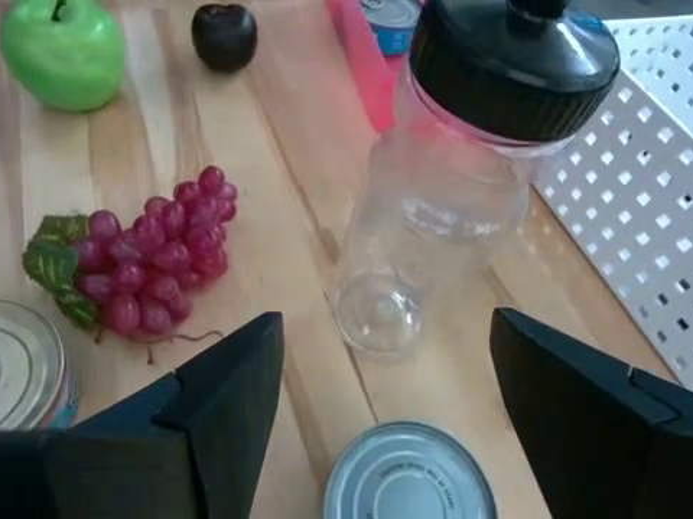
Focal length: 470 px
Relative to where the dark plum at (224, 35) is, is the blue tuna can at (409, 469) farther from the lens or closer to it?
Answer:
closer
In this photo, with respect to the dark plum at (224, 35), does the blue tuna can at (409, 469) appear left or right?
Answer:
right
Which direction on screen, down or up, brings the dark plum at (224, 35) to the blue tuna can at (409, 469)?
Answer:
down
